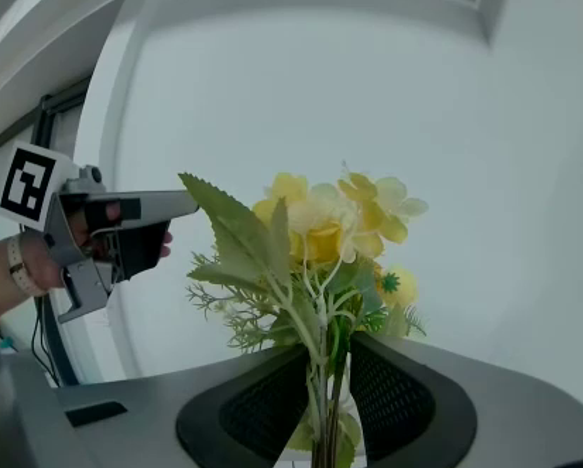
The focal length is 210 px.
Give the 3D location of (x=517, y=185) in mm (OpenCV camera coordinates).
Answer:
(516, -117, 323)

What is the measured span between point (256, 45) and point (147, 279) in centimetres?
56.9

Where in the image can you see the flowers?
(318, 242)

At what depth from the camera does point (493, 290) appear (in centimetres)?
35.2

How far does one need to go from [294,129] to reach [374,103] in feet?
0.559

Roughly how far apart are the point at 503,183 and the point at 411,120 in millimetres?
266

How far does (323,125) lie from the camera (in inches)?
15.07

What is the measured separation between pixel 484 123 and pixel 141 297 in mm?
899

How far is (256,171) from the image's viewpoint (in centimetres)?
40.5

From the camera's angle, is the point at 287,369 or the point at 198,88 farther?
the point at 198,88

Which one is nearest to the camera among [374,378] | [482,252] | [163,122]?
[374,378]

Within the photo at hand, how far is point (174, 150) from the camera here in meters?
0.421

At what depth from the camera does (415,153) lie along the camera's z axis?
0.363 m

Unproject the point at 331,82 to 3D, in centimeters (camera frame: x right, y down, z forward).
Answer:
(7.0, -30.7, 37.4)

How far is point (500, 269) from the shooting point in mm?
347

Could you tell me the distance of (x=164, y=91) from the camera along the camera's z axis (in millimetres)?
416

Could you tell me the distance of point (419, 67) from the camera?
34.5 cm

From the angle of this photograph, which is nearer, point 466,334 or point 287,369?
point 287,369
